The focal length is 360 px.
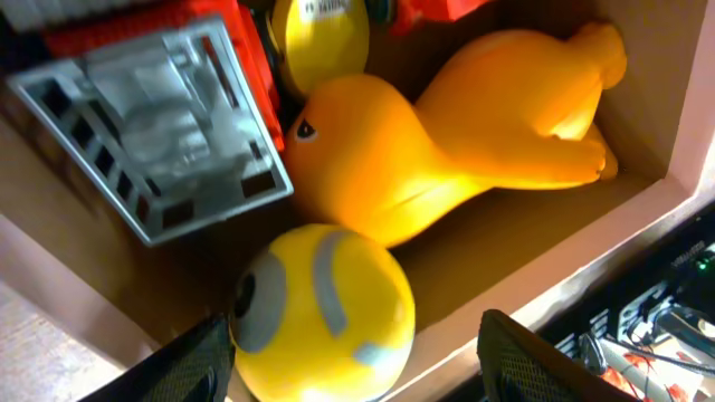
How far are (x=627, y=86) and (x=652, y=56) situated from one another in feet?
0.048

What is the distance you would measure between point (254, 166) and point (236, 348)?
1.99 inches

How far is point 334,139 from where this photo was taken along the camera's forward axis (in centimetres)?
11.8

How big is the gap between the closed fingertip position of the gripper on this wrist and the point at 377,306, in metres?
0.009

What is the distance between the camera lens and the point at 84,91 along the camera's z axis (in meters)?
0.071

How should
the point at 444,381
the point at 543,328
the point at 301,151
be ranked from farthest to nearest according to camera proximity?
1. the point at 543,328
2. the point at 444,381
3. the point at 301,151

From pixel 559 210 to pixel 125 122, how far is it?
16.0cm

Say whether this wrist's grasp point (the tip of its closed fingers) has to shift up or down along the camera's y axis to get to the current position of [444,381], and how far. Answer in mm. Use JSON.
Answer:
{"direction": "down", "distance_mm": 137}

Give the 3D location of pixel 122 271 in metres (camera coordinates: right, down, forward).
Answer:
(-0.059, 0.017, 0.089)

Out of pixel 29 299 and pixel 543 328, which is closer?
pixel 29 299

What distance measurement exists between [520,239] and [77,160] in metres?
0.150

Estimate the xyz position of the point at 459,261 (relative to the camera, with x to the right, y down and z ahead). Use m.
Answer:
(0.043, 0.025, 0.154)

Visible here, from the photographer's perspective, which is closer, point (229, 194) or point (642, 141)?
point (229, 194)

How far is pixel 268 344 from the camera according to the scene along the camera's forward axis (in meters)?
0.096

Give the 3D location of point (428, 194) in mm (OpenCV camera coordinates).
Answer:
(24, -2, 124)

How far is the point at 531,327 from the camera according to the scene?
0.364 m

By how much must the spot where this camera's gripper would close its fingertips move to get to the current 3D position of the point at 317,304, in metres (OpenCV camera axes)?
(-0.010, -0.006, 0.002)

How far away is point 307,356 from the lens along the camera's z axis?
0.309ft

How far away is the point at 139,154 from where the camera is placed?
8.2 centimetres

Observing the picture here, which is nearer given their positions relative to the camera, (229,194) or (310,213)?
(229,194)

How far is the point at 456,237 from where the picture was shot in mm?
166

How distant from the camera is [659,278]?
0.372 metres

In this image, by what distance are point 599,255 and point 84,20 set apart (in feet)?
0.553

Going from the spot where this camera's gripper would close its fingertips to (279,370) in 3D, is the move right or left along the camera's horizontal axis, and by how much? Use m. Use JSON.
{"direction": "left", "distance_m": 0.020}

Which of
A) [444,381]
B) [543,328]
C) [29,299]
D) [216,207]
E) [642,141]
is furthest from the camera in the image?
[543,328]

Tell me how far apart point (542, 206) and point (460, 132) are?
0.063 m

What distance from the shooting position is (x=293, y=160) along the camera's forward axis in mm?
125
